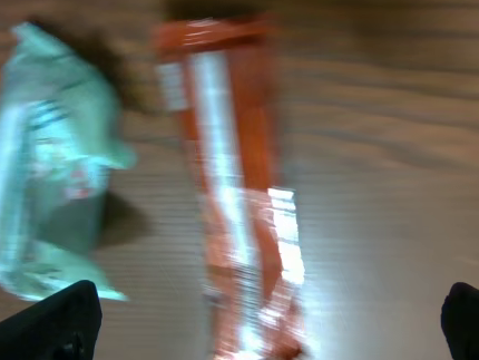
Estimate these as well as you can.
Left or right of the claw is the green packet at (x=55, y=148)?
left
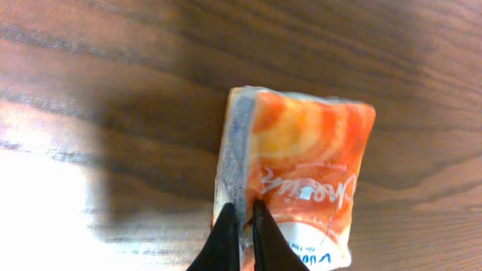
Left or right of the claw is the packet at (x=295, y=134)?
right
